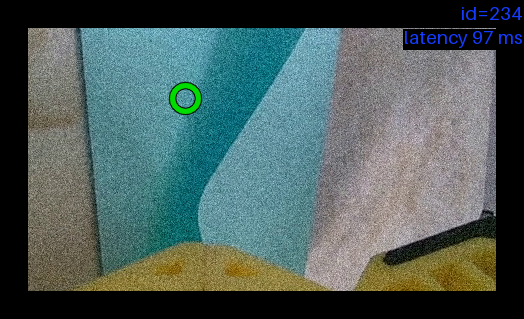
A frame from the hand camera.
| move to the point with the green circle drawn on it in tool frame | Left 0.2 in, up 1.0 in and forward 0.9 in. |
